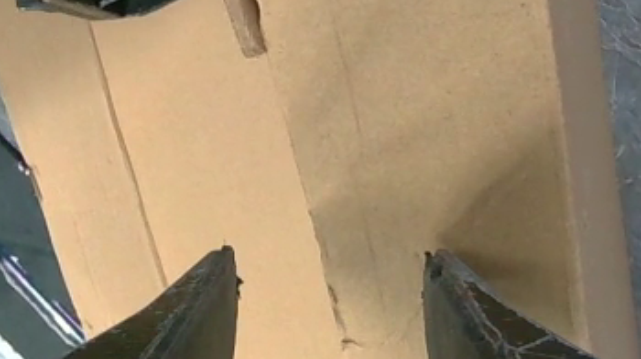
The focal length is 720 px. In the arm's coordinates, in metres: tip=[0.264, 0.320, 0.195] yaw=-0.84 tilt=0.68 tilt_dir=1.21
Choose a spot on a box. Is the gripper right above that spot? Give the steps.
Box: pixel (380, 94)
Spot straight below the gripper: (345, 250)
Offset right in the picture ~ 0.008 m
Offset up in the picture ~ 0.036 m
Picture right, in the arm's axes = (cos(yaw), sin(yaw)) = (cos(-0.84), sin(-0.84)) = (0.667, -0.745)
Picture up, in the arm's axes = (-sin(yaw), cos(yaw)) = (0.745, 0.667)
Move = offset right * picture right + offset up * picture up = 0.008 * (0.667, -0.745) + 0.036 * (0.745, 0.667) = (0.032, 0.018) m
New position = tip + move = (0.264, 0.320) + (0.032, 0.018) = (0.296, 0.338) m
Length of the move = sqrt(0.032**2 + 0.018**2) = 0.037 m
Lined up (within 0.02 m)? 0.037 >= 0.02, so no
